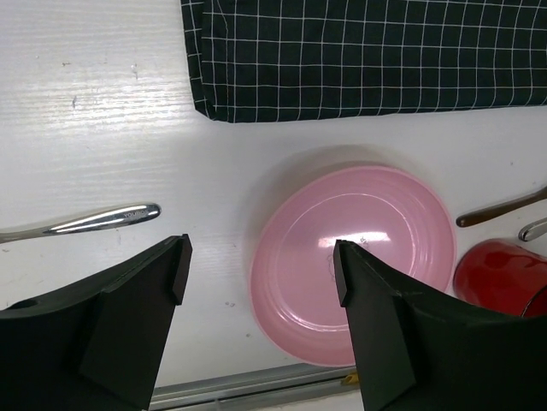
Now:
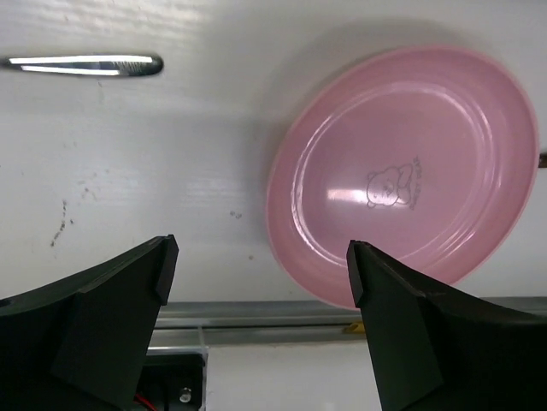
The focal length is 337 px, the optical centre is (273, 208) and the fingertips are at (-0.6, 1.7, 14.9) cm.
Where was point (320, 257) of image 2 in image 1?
[301, 325]
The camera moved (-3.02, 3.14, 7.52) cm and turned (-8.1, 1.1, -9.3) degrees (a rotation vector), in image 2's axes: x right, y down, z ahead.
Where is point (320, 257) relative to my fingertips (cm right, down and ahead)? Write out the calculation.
Match in image 1: (301, 325)
Lens distortion: small
With the camera's turn undone = (301, 325) rotated by (8.1, -1.1, 9.3) degrees = (279, 276)
Disparity in x = 279 - 320 = -41 px
Pixels from centre = 279 - 273 = 6 px
Depth = (focal length · move right - pixels from centre · move ahead) / disparity = (337 · (-3.02) - 6 · 7.52) / (-41) = (-1017.74 - 45.12) / (-41) = -1062.86 / (-41) = 25.9 cm
Right of the camera = (x - centre x) · depth / focal length = (320 - 273) · 25.9 / 337 = 3.6 cm
Down from the camera = (y - centre y) · depth / focal length = (257 - 208) · 25.9 / 337 = 3.8 cm
Offset = (right, down, depth) - fingertips = (3.6, 3.8, 25.9) - (-0.6, 1.7, 14.9) = (4.2, 2.1, 11.0) cm
Between the fingers? no
